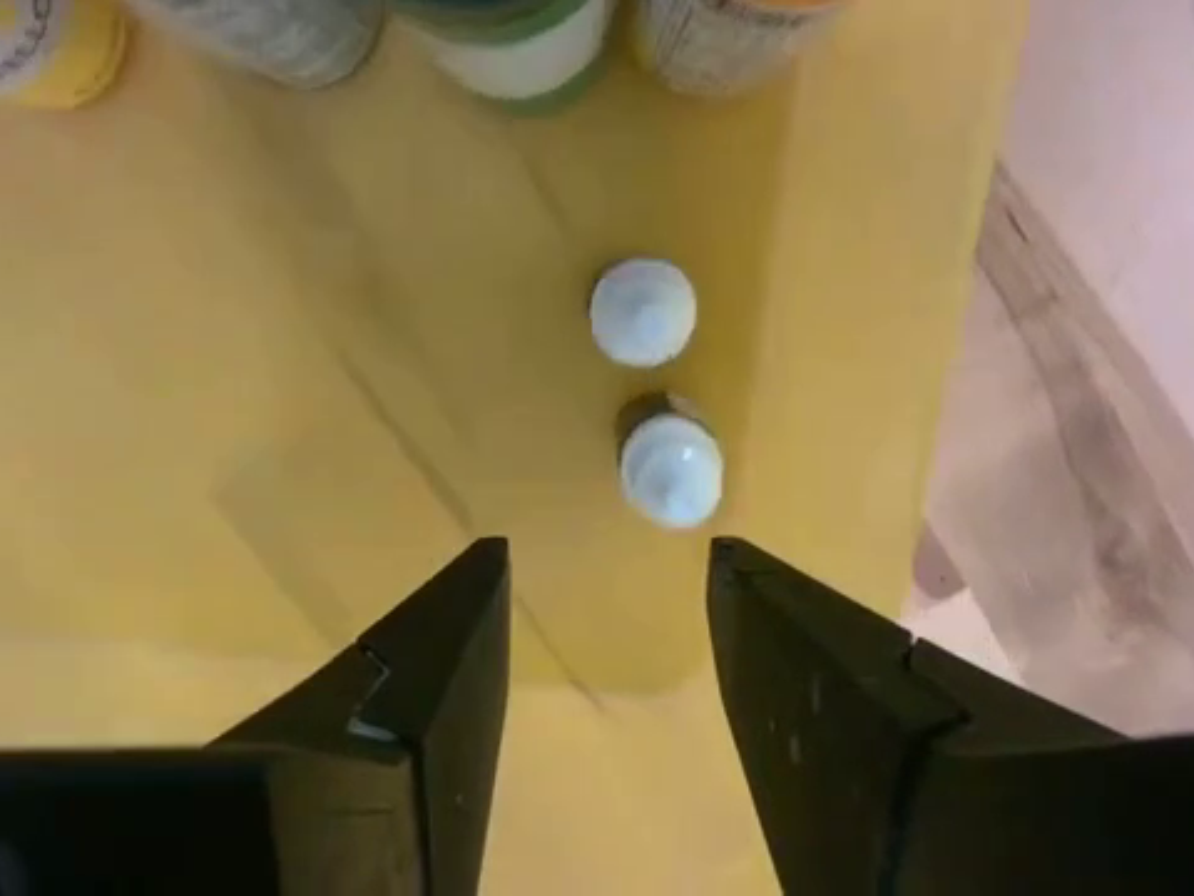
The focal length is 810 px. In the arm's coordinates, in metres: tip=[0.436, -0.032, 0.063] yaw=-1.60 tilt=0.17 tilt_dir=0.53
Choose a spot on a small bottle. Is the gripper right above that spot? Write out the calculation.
Small bottle: pixel (31, 51)
Going straight down, the gripper lands at: (624, 512)
Error right in the picture ≈ -0.099 m
Error up in the picture ≈ 0.077 m
Picture right, in the arm's axes = (cos(yaw), sin(yaw)) = (cos(-1.60), sin(-1.60)) = (-0.029, -1.000)
Picture up, in the arm's axes = (-sin(yaw), cos(yaw)) = (1.000, -0.029)
Move = error right * picture right + error up * picture up = -0.099 * (-0.029, -1.000) + 0.077 * (1.000, -0.029) = (0.080, 0.097) m
Goal = tip + move = (0.436, -0.032) + (0.080, 0.097) = (0.516, 0.065) m
Length of the move = sqrt(0.080^2 + 0.097^2) = 0.126 m
Lined up (within 0.02 m)? 0.126 >= 0.02, so no
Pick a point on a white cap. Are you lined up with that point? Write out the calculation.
White cap: pixel (643, 299)
Going straight down, the gripper lands at: (624, 512)
Error right in the picture ≈ 0.002 m
Error up in the picture ≈ 0.036 m
Picture right, in the arm's axes = (cos(yaw), sin(yaw)) = (cos(-1.60), sin(-1.60)) = (-0.029, -1.000)
Picture up, in the arm's axes = (-sin(yaw), cos(yaw)) = (1.000, -0.029)
Move = error right * picture right + error up * picture up = 0.002 * (-0.029, -1.000) + 0.036 * (1.000, -0.029) = (0.036, -0.003) m
Goal = tip + move = (0.436, -0.032) + (0.036, -0.003) = (0.472, -0.035) m
Length of the move = sqrt(0.036^2 + (-0.003)^2) = 0.036 m
Lined up (within 0.02 m)? 0.036 >= 0.02, so no
